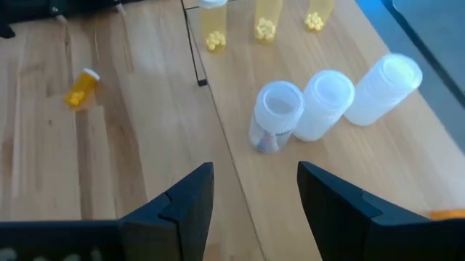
<question>If the fingertips moved straight toward the yellow medicine bottle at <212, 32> and could travel 30 centimetres, would they fall short of it?</question>
<answer>No.</answer>
<question>Judging by depth from the camera, is the yellow medicine bottle farther or closer than the white cap at <278, 109>?</question>
<answer>Farther.</answer>
<question>To narrow the gripper's gap from the white cap at <278, 109>, is a move to the left or to the right needed?</question>
<answer>Right.</answer>
<question>Relative to the photo, should the white cap at <278, 109> be pushed down or up so it arrives at the yellow medicine bottle?</question>
<answer>Up.</answer>
